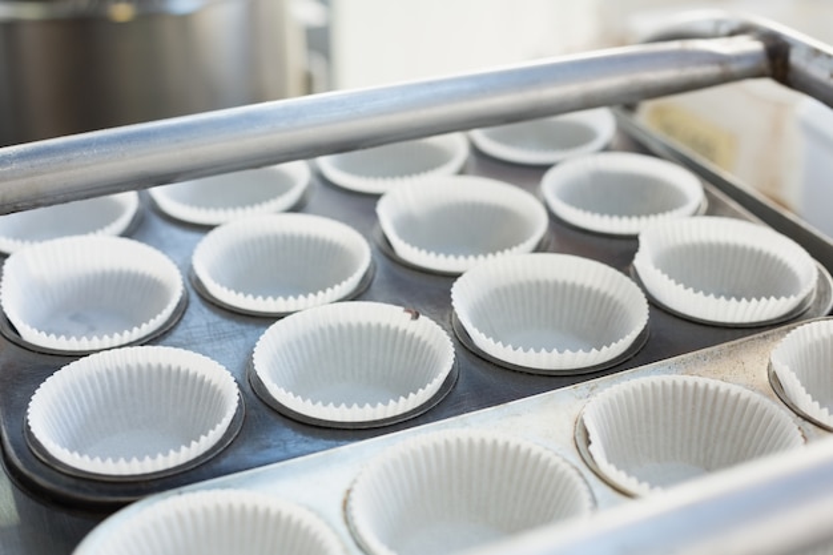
### What's the depth of the empty cupcake liner near column 679, row 431 in this frame?
Roughly 0.515 m from the viewpoint.

### Camera-to-spot at pixel column 358, row 395 range?
Close to 0.553 m.

### Using depth, how far is the empty cupcake liner near column 679, row 431 from the spot at pixel column 520, row 87?
Close to 0.133 m.

### Let me know the depth of the spot at pixel column 644, row 429.
The spot at pixel column 644, row 429 sits about 0.512 m away.

### Give me the depth of the spot at pixel column 520, row 87.
I'd estimate 0.543 m.

### Find the depth of the spot at pixel column 304, row 337.
0.546 m, roughly.

